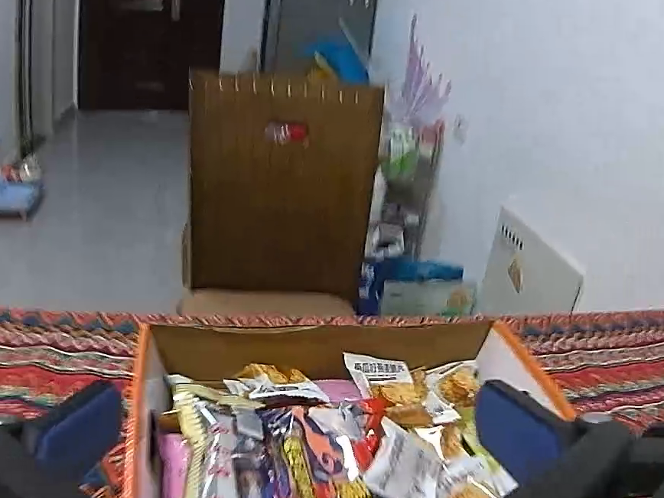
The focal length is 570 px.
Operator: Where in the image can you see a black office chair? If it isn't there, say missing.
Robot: missing
